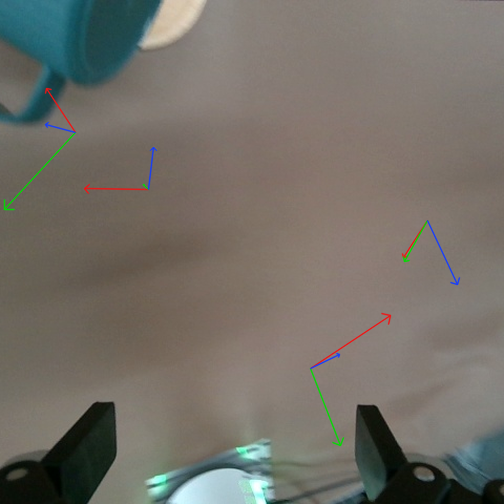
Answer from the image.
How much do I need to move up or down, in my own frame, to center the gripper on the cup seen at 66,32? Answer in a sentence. In the wrist camera image, the vertical offset of the cup seen at 66,32 from the gripper's pointing line is 18.3cm up.
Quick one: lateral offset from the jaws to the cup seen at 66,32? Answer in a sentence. The left/right displacement of the cup seen at 66,32 relative to the tool tip is 10.1cm to the left.
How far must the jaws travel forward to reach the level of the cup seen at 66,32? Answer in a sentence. Along the gripper's pointing direction, the cup seen at 66,32 lies ahead of the fingertips by 8.0cm.
